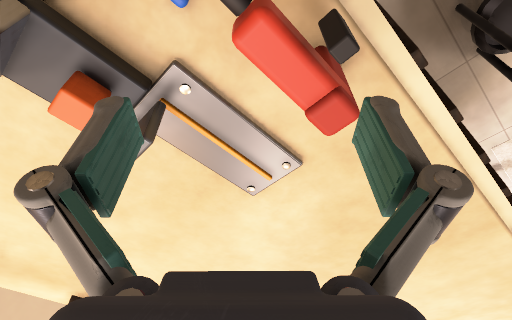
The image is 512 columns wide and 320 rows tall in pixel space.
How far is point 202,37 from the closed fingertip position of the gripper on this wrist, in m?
0.307

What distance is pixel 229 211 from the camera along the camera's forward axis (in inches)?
26.14

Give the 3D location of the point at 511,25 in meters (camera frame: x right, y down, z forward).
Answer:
(1.079, -0.568, 1.289)

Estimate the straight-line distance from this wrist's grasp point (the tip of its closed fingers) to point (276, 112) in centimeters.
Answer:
35.3

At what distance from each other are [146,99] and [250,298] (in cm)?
44.1

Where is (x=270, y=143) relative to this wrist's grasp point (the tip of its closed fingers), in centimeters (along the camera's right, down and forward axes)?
(2.8, -0.9, 37.6)

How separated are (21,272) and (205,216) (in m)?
0.612

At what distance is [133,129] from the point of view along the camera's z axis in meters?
0.131

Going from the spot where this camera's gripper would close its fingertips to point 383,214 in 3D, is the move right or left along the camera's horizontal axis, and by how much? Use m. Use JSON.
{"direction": "right", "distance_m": 0.050}

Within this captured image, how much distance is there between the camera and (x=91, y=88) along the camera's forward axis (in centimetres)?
39.4

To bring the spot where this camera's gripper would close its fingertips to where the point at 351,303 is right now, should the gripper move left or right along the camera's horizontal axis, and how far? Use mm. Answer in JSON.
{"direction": "right", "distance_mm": 21}

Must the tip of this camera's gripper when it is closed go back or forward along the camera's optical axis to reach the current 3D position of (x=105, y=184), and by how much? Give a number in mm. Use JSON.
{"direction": "back", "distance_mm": 27}

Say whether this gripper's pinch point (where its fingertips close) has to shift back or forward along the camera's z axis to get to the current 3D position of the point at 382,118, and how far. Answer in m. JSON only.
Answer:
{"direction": "back", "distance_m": 0.020}

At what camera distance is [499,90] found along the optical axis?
5.250 ft

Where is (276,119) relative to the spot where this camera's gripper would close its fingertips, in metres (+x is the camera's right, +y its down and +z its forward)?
(0.037, -0.047, 0.357)

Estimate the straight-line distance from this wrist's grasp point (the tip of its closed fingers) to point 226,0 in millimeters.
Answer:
218

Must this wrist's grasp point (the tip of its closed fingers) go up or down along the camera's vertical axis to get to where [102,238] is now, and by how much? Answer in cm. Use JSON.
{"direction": "down", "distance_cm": 3.8}

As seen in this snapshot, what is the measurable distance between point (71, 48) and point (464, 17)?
1478 millimetres

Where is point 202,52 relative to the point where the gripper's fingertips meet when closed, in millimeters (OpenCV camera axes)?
(-69, -127, 278)

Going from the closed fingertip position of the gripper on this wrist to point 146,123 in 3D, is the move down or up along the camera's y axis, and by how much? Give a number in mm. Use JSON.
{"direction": "up", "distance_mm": 29}
